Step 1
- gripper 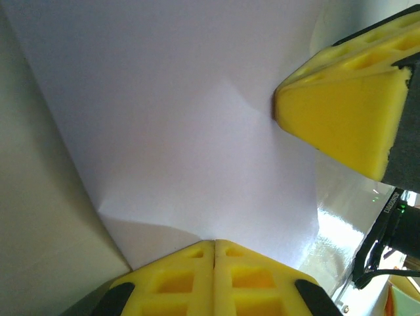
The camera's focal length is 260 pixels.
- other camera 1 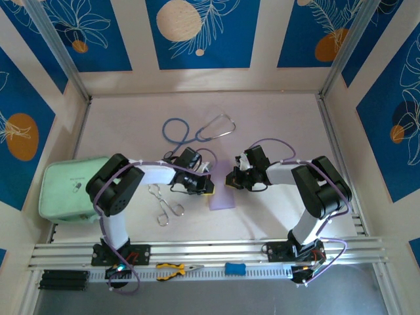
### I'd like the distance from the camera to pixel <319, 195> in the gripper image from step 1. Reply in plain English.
15.4 centimetres.

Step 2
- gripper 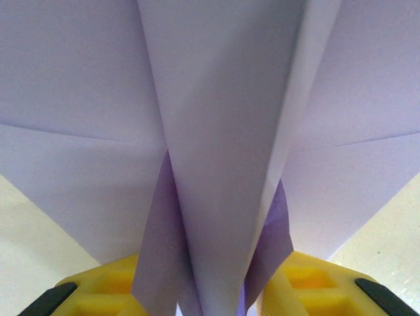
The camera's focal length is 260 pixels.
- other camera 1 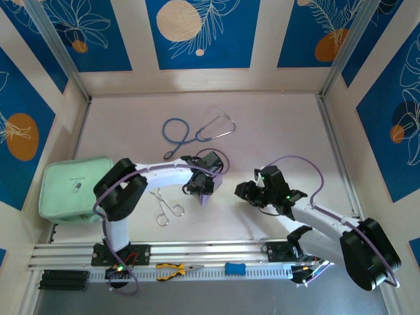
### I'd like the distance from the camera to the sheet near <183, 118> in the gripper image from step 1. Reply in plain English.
Its depth is about 7.0 centimetres.

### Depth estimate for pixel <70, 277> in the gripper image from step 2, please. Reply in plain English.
About 6.7 centimetres from the camera.

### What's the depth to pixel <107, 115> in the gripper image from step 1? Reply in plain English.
Somewhere near 5.5 centimetres.

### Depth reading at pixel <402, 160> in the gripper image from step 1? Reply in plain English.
7.5 centimetres or so.

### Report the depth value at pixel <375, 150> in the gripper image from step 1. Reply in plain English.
I'd say 7.5 centimetres.

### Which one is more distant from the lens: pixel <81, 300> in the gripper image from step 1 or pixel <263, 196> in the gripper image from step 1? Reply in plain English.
Pixel <263, 196> in the gripper image from step 1, by depth.

